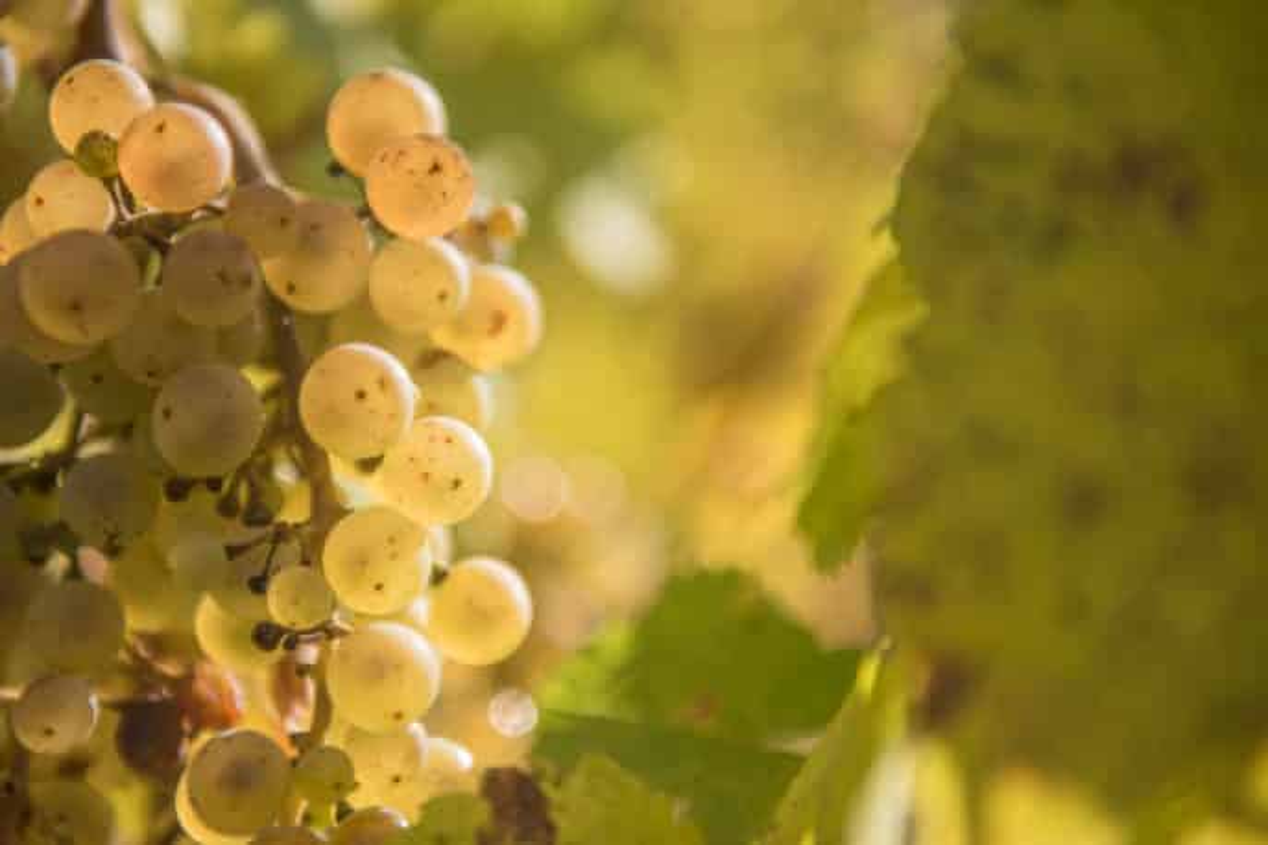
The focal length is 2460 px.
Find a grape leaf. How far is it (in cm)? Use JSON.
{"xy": [709, 666], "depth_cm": 36.7}
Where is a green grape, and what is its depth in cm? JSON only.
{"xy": [80, 286], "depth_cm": 29.4}
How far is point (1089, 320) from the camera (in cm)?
24.2
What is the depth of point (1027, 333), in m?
0.243
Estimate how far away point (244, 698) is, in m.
0.323
